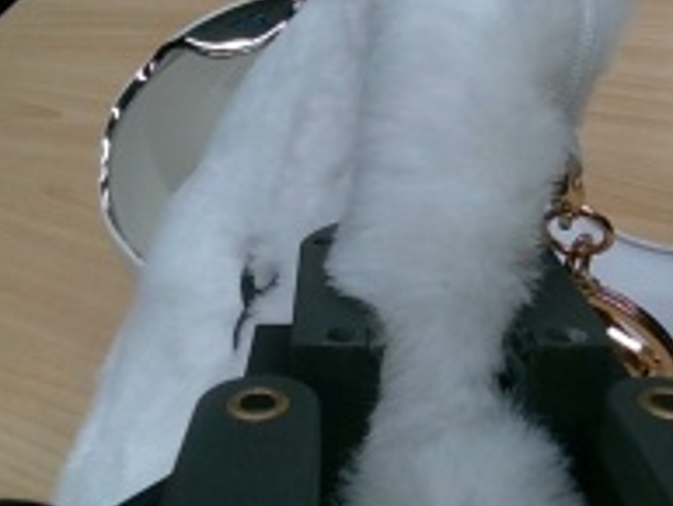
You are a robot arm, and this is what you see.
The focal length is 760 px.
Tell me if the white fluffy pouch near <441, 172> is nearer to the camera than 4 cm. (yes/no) No
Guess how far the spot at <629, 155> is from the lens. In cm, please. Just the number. 33.4
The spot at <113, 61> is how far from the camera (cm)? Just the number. 47.8
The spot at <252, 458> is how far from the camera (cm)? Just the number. 6.5
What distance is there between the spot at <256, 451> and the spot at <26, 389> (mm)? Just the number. 296
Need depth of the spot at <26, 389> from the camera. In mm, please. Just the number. 330
